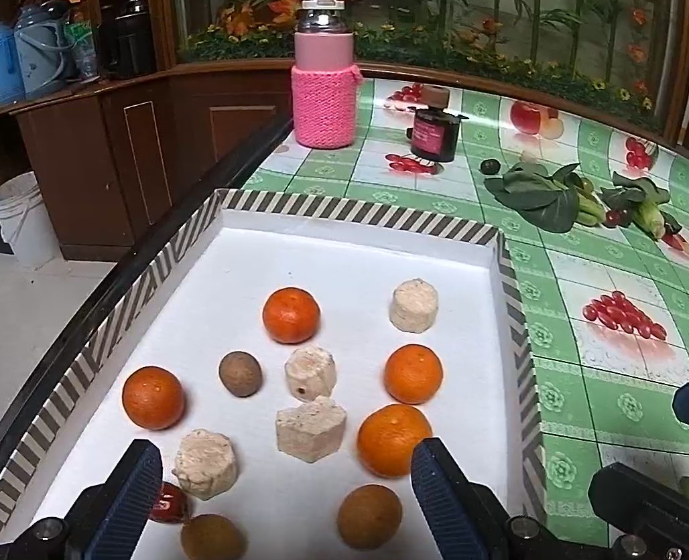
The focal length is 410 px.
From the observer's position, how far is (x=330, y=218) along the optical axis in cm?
31.2

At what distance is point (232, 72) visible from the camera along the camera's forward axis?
3.885 feet

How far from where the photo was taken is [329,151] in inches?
19.14

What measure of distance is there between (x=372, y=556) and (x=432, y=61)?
1.355 m

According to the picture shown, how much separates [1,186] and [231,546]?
201.5cm

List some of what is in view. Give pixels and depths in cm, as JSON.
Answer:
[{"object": "tray", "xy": [360, 218], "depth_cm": 30.9}, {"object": "red date", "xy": [171, 504], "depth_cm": 14.0}]

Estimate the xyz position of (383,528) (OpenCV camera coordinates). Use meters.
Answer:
(0.018, 0.094, 0.137)

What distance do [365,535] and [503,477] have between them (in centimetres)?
8.2

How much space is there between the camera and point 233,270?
0.287 m

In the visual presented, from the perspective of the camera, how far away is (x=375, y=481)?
172 mm

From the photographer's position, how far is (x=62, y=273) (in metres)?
1.442

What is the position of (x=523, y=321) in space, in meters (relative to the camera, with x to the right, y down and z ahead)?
(0.102, 0.021, 0.218)

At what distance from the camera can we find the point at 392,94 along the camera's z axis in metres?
0.592

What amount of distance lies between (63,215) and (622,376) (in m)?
1.768

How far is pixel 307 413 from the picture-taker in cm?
18.0

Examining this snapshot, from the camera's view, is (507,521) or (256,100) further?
(256,100)

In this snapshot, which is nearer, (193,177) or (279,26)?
(279,26)

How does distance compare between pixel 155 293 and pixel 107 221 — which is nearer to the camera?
pixel 155 293
